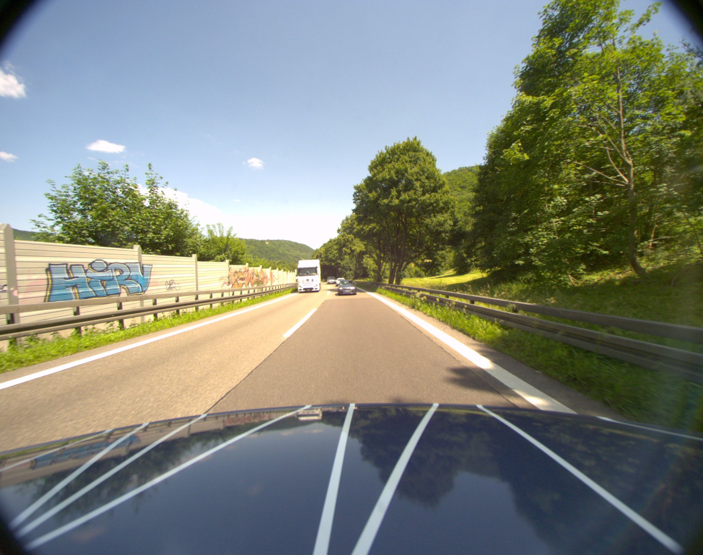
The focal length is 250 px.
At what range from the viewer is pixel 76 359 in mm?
6000

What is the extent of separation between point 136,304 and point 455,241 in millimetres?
23531

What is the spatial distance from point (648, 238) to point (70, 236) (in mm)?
30173

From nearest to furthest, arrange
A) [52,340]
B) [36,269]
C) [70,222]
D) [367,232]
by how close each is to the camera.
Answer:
[52,340]
[36,269]
[70,222]
[367,232]

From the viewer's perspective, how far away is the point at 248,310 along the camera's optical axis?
14160 mm

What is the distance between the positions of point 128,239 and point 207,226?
9088 millimetres

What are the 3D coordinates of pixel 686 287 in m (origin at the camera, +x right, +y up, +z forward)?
(13.05, -0.27, 9.66)

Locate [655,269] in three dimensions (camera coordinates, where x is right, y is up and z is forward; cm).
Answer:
(1575, 58, 1285)

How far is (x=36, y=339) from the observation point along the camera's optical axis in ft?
18.8

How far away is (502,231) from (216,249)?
78.2ft

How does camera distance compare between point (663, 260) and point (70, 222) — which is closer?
point (70, 222)

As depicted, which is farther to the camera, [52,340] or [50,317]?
[50,317]

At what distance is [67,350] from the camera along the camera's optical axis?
20.2 feet

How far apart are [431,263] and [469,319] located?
71.8 feet

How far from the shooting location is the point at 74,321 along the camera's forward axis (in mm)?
6899

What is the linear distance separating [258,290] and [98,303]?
50.9 ft

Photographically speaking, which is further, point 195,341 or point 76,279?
point 76,279

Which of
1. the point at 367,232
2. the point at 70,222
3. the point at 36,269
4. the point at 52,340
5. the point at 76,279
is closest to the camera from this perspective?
the point at 52,340

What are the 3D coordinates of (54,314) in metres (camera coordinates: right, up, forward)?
(-7.61, -0.88, 6.29)

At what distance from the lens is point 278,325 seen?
9.37 meters

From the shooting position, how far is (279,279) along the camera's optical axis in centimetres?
3479

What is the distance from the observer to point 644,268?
12.6 metres

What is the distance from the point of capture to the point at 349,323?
8.85 meters
